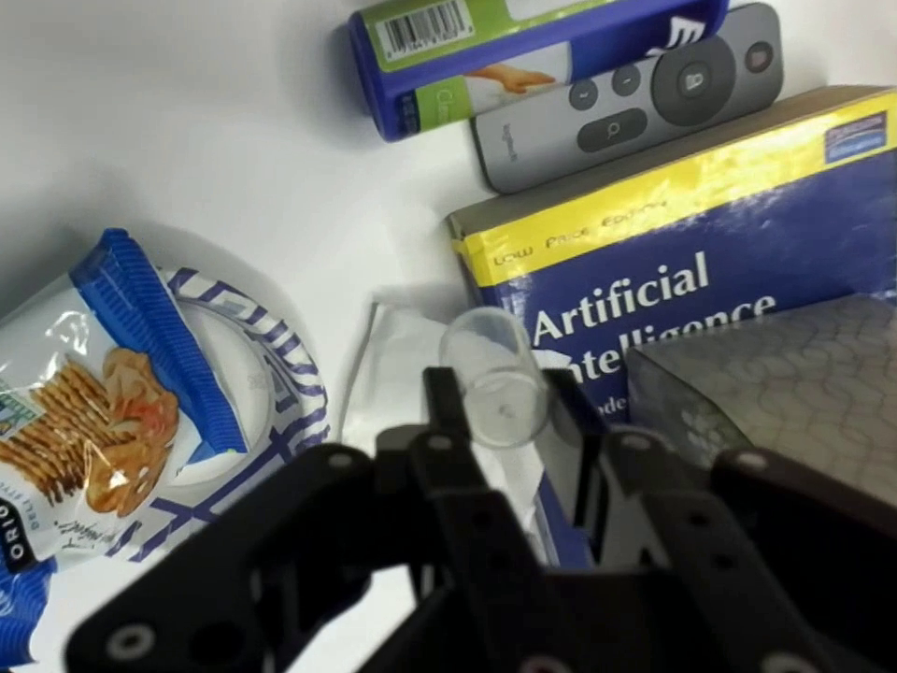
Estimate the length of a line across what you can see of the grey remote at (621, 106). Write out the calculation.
Actual span ≈ 13.9 cm
Endpoints: (480, 159), (780, 47)
Apparent span = sqrt((780 - 480)^2 + (159 - 47)^2) = 320 px
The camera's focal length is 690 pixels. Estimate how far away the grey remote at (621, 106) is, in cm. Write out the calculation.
Depth = focal length * actual span / apparent span = 690 * 13.9 / 320 = 30.0 cm
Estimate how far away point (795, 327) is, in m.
0.289
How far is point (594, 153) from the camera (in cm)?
30.5
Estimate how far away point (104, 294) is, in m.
0.263
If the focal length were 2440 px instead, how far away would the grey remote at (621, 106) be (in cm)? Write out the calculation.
Depth = focal length * actual span / apparent span = 2440 * 13.9 / 320 = 106.0 cm
